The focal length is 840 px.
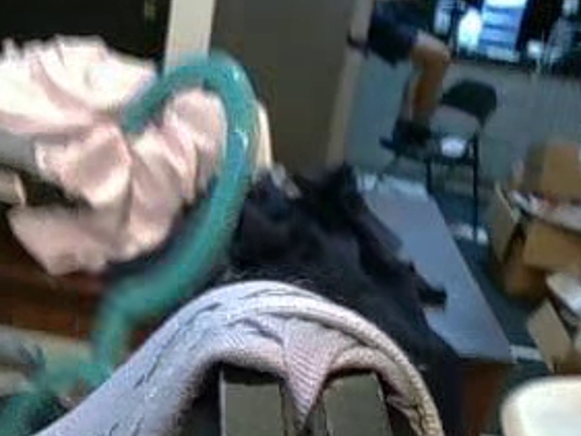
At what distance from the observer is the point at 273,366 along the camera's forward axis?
8.9cm

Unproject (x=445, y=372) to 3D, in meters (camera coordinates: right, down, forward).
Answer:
(0.153, 0.155, 0.856)

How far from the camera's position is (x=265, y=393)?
0.278 ft

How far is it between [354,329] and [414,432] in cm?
1.4

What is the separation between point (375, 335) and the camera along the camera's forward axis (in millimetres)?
99

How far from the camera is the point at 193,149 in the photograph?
946 mm

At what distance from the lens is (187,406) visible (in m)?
0.090

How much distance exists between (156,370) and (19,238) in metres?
0.794

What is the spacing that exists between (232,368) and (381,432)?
0.018m

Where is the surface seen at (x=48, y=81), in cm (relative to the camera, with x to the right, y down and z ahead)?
(-26.7, -15.0, 90.1)

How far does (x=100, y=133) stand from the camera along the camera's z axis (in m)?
0.874

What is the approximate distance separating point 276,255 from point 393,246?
0.215 metres

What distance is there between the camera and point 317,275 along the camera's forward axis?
86.7cm

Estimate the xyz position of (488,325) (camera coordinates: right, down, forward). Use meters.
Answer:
(0.216, 0.118, 0.945)

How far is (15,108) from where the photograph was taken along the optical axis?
869mm

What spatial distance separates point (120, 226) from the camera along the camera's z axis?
87.7 centimetres
